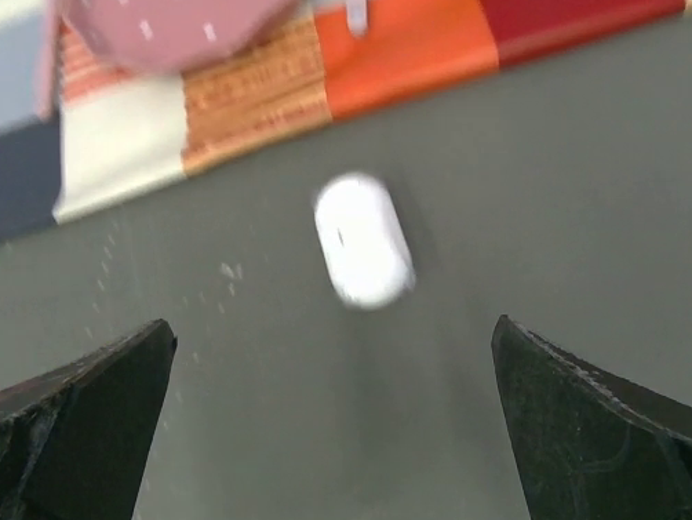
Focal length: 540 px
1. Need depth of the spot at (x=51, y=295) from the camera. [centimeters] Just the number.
32.2
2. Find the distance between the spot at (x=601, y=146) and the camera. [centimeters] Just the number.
26.2
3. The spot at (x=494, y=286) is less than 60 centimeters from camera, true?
Yep
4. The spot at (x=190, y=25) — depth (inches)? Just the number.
13.5
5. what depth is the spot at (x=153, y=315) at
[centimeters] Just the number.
30.0
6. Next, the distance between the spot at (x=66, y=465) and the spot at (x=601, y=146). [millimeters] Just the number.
259
